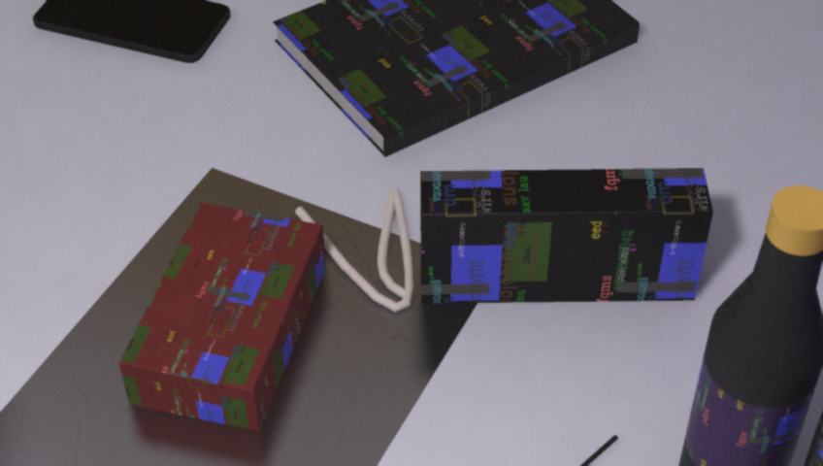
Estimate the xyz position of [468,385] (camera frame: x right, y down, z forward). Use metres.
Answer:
(0.035, 0.096, 0.878)

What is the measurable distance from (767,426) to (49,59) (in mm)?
642

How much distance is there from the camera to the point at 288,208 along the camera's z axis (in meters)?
0.986

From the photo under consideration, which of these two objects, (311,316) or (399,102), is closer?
(311,316)

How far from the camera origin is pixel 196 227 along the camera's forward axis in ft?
3.005

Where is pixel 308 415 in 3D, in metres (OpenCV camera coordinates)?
(-0.064, 0.112, 0.863)

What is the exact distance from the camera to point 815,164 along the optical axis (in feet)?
3.324

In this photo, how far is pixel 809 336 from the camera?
69.9cm

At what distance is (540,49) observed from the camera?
1075 mm

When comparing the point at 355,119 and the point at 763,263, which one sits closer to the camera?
the point at 763,263

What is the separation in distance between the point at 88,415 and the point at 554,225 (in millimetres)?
310

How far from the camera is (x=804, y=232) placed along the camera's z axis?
0.650 metres

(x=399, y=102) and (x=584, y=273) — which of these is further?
(x=399, y=102)

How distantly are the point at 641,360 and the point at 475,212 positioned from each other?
144mm

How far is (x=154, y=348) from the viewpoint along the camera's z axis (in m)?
0.847

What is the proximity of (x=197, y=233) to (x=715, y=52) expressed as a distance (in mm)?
445

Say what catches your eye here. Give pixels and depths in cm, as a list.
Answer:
- book (444,56): 107.0 cm

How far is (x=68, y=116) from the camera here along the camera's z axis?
1.056m
